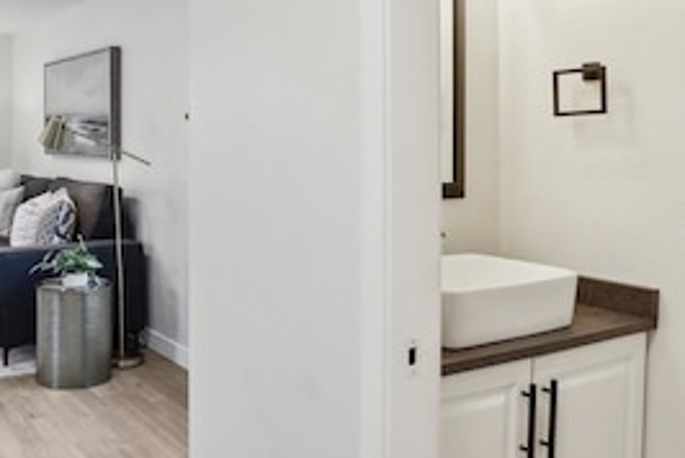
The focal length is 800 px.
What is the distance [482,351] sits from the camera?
6.32 feet

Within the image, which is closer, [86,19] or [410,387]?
[410,387]

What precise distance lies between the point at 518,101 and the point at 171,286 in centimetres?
280

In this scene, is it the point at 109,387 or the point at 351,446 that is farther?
the point at 109,387

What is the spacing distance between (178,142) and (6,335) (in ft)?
4.90

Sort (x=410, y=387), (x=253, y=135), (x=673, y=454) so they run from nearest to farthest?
(x=410, y=387) → (x=253, y=135) → (x=673, y=454)

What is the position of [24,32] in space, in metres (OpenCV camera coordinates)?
(-3.03, -1.87, 7.10)

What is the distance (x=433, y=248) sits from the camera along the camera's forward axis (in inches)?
61.6

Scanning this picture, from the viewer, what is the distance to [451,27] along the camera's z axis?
2421 mm

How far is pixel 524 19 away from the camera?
2.52 meters

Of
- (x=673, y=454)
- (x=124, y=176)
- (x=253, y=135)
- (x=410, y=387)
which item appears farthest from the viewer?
(x=124, y=176)

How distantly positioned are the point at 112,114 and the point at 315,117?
4.03m

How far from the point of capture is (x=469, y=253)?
2.57 m

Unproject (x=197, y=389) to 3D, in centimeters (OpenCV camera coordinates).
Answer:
(-40, 43, 217)

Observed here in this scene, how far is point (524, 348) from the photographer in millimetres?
1983

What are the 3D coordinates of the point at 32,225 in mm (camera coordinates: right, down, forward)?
(-2036, -21, 4990)

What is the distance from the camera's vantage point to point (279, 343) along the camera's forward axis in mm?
1820

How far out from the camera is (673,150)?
2.24 m

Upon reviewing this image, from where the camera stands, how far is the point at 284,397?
181 centimetres

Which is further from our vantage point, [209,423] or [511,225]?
[511,225]

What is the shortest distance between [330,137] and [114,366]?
336 cm

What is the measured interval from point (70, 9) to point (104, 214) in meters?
1.97

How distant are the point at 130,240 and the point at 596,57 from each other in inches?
135
